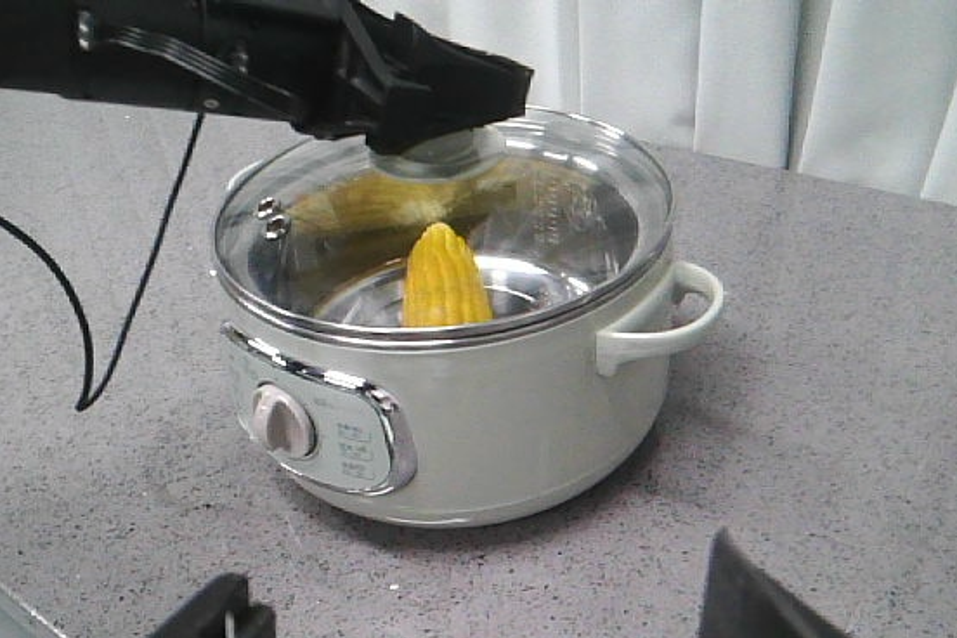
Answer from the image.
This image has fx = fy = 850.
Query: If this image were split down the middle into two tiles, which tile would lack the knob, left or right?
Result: right
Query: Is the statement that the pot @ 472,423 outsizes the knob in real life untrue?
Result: no
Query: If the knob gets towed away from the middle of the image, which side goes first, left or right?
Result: left
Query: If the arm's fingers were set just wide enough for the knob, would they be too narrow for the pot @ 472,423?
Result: yes
